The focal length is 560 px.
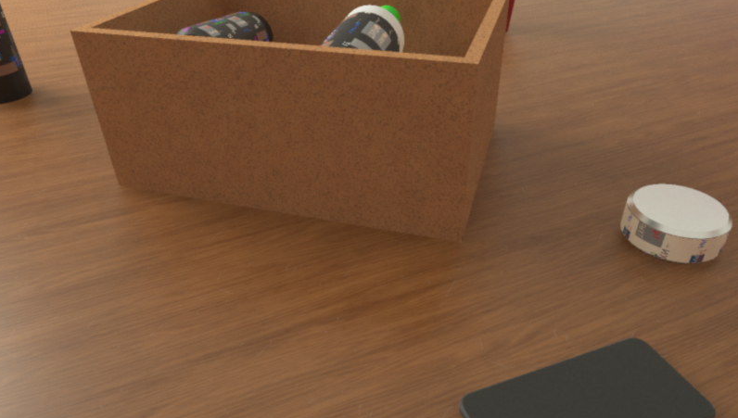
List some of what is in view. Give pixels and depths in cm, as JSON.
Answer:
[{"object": "can", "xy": [676, 223], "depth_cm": 47.6}, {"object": "phone", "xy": [591, 398], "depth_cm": 36.3}]

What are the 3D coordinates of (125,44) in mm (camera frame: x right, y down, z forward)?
(-223, -151, 509)

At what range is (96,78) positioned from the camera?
54.1 cm

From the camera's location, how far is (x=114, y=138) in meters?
0.577

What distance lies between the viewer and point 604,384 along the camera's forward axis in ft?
1.219

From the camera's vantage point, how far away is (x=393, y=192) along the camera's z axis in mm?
509

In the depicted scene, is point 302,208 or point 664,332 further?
point 302,208

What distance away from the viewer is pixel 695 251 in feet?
1.550

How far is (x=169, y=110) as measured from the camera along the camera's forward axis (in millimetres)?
536

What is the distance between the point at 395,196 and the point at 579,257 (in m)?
0.173

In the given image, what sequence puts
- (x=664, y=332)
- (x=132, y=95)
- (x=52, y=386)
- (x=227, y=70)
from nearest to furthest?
(x=52, y=386) < (x=664, y=332) < (x=227, y=70) < (x=132, y=95)

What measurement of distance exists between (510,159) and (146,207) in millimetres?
405

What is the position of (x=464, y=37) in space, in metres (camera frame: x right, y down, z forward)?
(0.114, -0.203, 0.661)

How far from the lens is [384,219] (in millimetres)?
529

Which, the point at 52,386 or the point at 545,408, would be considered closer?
the point at 545,408

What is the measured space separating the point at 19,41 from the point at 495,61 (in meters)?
0.963

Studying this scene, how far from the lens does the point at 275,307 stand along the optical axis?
1.476 feet

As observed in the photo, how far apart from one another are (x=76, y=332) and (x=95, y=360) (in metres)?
0.038
